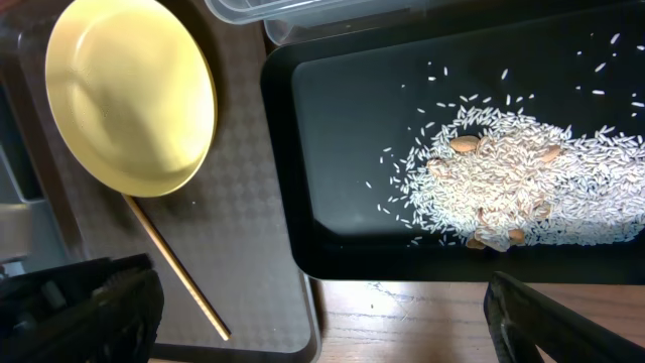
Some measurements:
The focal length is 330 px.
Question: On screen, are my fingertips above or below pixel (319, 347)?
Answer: Above.

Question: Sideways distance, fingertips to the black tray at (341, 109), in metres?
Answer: 0.016m to the right.

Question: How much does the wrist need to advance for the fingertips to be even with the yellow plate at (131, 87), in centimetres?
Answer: 24.8cm.

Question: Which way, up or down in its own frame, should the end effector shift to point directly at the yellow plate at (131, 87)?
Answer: Up.

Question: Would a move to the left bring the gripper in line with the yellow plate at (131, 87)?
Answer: Yes.

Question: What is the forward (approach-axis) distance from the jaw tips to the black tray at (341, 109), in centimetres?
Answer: 19.7cm.

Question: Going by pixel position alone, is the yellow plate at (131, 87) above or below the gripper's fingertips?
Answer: Above.

